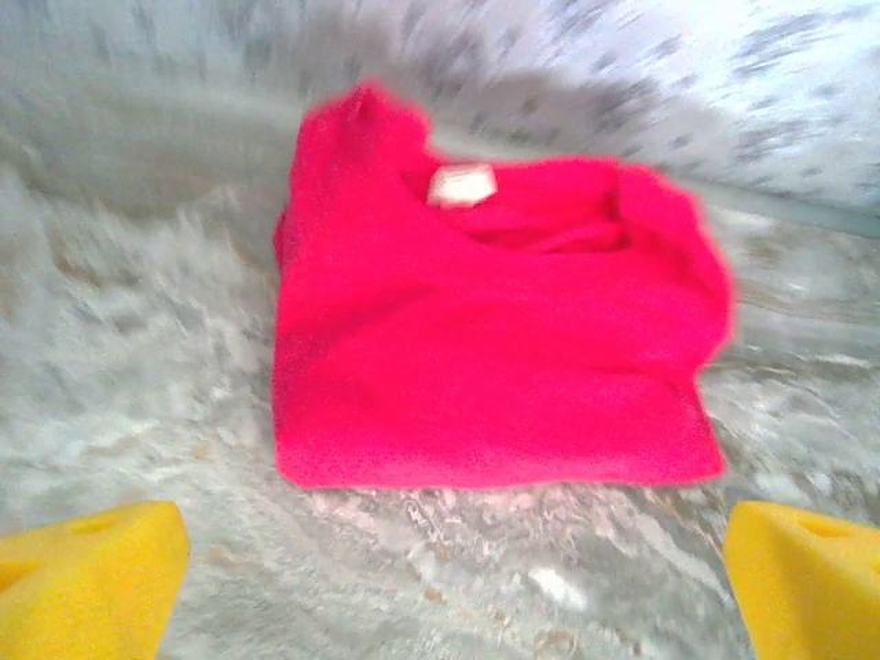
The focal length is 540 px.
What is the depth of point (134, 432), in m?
0.241
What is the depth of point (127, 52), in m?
0.311
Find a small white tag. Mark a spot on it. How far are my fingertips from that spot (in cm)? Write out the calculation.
Where the fingertips would meet: pixel (454, 533), depth ≈ 9.3 cm
Small white tag: pixel (461, 183), depth ≈ 26.8 cm
Ahead = object depth - fingertip depth = 26.8 - 9.3 = 17.5 cm
Right of the fingertips ≈ 0.6 cm
Down from the fingertips ≈ -10.8 cm
Total distance = √(ahead² + right² + down²) = √(17.5² + 0.6² + (-10.8)²) = 20.6 cm
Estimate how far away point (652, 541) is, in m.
0.285
